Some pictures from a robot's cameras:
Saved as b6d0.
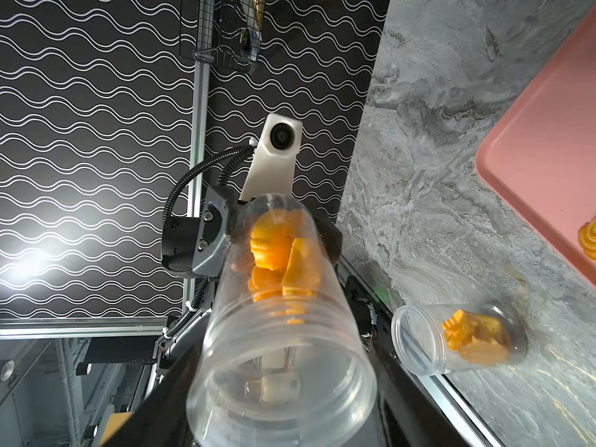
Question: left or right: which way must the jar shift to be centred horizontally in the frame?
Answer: left

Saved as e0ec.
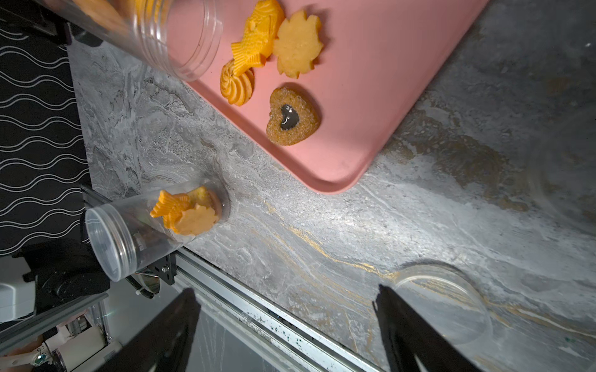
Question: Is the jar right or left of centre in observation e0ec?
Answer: left

